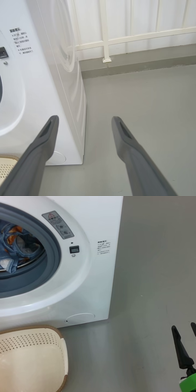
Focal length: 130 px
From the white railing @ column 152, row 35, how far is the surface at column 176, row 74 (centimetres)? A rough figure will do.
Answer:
31
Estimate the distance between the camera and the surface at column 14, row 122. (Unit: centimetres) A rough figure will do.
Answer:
35
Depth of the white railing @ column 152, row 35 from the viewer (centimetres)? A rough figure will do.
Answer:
97
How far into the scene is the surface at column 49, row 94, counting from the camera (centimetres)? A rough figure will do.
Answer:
29
